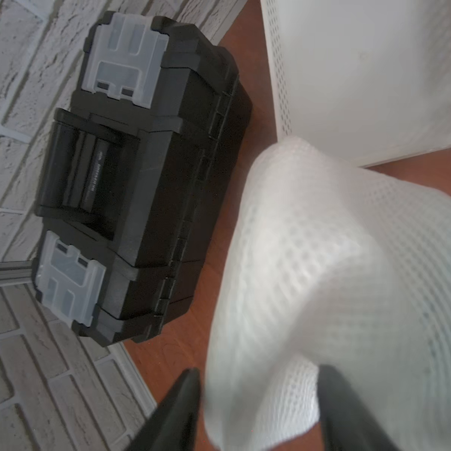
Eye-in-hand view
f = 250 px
How long is the black toolbox at its longest point in millimetres? -> I make the black toolbox about 409 millimetres.
What is the direct line distance between the perforated basket seen at column 395, row 77 and the black toolbox seen at column 142, row 151 in millimetres? -> Approximately 369 millimetres.
